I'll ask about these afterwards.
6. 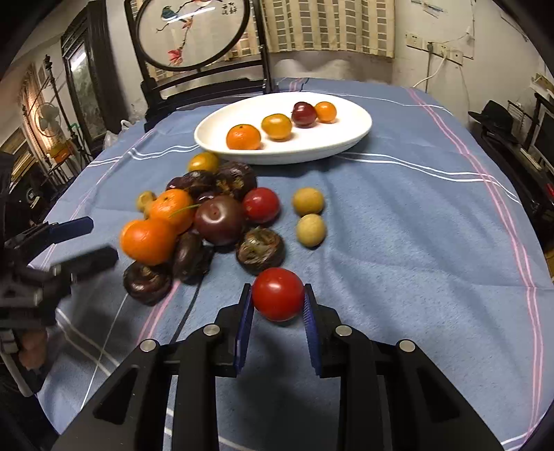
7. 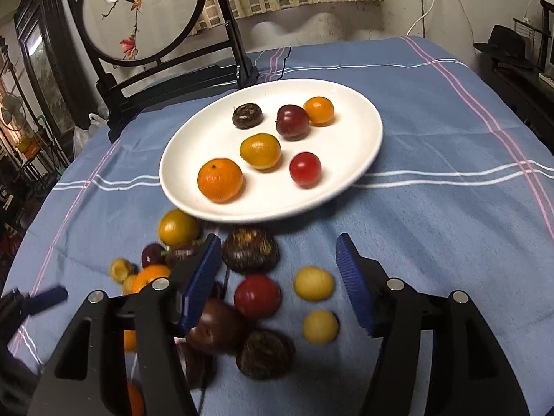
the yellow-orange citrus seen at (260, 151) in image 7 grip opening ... 1.7 inches
